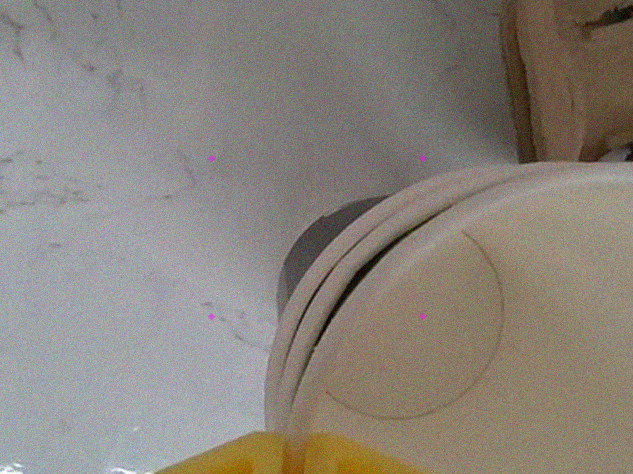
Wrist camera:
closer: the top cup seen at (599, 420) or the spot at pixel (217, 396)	top cup seen at (599, 420)
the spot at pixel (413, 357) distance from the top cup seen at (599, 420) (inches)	1.9
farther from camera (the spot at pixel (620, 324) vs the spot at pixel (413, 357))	spot at pixel (413, 357)
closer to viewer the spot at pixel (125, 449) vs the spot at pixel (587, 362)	spot at pixel (587, 362)
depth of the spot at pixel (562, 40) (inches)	7.3
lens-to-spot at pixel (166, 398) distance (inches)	8.9
